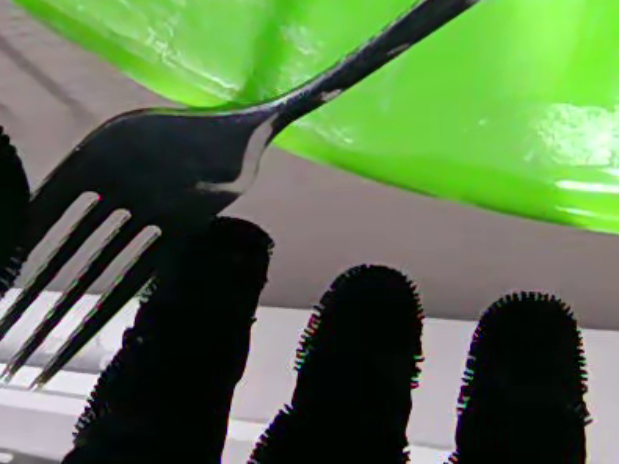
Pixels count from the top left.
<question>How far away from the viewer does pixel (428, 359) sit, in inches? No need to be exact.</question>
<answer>roughly 15 in</answer>
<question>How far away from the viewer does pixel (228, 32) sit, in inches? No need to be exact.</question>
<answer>roughly 4 in</answer>
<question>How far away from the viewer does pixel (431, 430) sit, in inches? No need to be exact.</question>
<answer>roughly 15 in</answer>
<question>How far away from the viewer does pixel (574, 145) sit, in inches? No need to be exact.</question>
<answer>roughly 5 in</answer>
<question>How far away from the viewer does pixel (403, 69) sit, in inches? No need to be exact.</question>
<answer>roughly 4 in</answer>
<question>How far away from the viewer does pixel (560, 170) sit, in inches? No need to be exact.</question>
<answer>roughly 5 in</answer>
